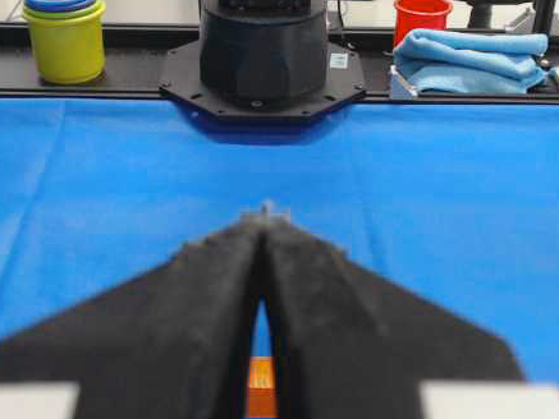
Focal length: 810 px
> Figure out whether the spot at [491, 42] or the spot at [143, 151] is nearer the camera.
spot at [143, 151]
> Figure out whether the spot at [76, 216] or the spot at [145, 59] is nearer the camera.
spot at [76, 216]
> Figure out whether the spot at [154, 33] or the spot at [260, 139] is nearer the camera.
spot at [260, 139]
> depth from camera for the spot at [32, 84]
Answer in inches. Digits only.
33.5
